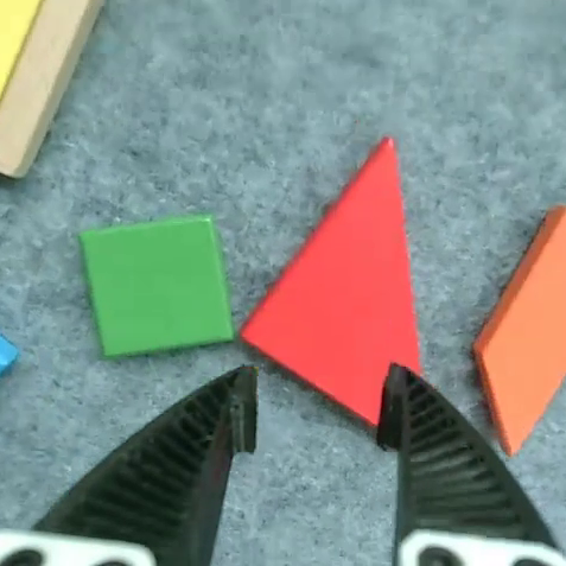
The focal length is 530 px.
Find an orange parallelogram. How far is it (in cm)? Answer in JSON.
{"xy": [539, 323], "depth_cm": 15.6}
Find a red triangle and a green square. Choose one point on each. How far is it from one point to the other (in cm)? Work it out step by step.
Red triangle: pixel (349, 283), depth ≈ 15.2 cm
Green square: pixel (157, 285), depth ≈ 14.5 cm
Gap in the image plane ≈ 5.3 cm
Depth gap = 15.2 − 14.5 = 0.7 cm
Total distance = √(gap in the image plane² + depth gap²) = √(5.3² + 0.7²) = 5.3 cm
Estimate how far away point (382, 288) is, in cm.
15.4
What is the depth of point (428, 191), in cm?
15.4
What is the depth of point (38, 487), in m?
0.16
